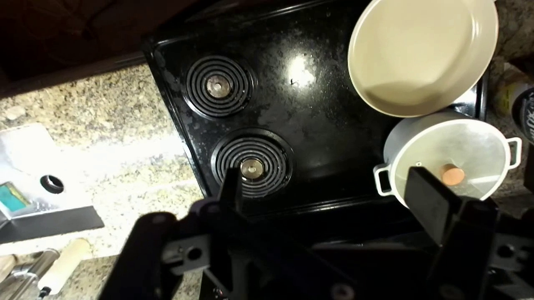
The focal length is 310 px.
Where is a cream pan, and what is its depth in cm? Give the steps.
Pixel: (421, 50)
Endpoints: (347, 58), (491, 58)
Size in the image = 491 - 347 = 144 px
Physical size ≈ 28.2 cm
Distance from the camera = focal length * physical size / size in the image = 310 * 28.2 / 144 = 60.7 cm
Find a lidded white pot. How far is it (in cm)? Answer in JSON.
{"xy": [442, 146], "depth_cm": 66.5}
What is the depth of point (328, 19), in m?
0.65
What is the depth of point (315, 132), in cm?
77.4
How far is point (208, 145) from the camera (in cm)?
80.1
